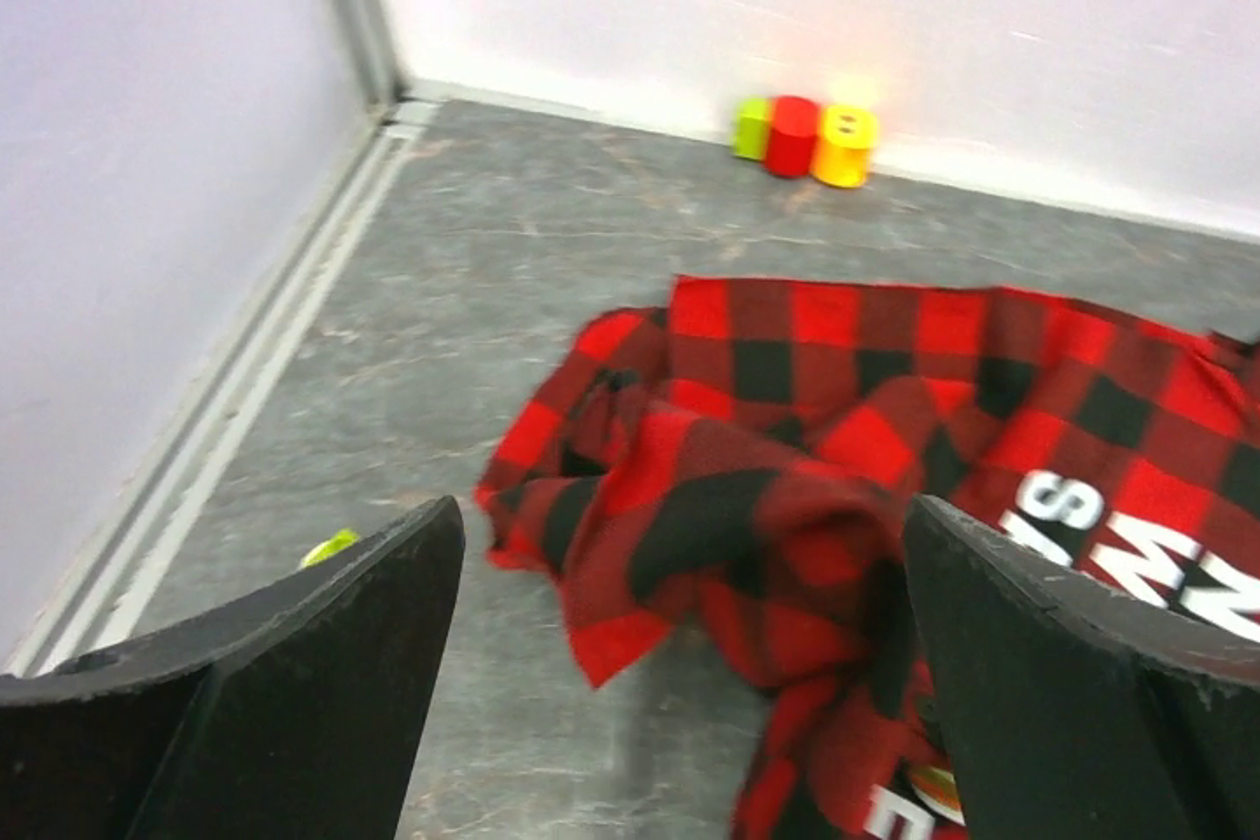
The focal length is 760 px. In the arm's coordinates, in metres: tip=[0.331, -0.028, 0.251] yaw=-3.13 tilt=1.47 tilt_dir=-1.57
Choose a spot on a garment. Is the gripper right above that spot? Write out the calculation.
Garment: at (826, 359)
Spot straight below the gripper: (654, 748)
Gap right in the image: about 0.096 m
Gap up in the image: about 0.208 m
Image right, in the arm's axes = (cos(yaw), sin(yaw)) = (cos(-3.13), sin(-3.13)) = (-1.000, -0.012)
Image up, in the arm's axes = (-sin(yaw), cos(yaw)) = (0.012, -1.000)
Move = gap right * image right + gap up * image up = 0.096 * (-1.000, -0.012) + 0.208 * (0.012, -1.000) = (-0.094, -0.209) m
New position = tip + move = (0.331, -0.028) + (-0.094, -0.209) = (0.237, -0.237) m
Distance to move = sqrt((-0.094)^2 + (-0.209)^2) = 0.229 m
Lined up (within 0.02 m)? 0.229 >= 0.02, so no
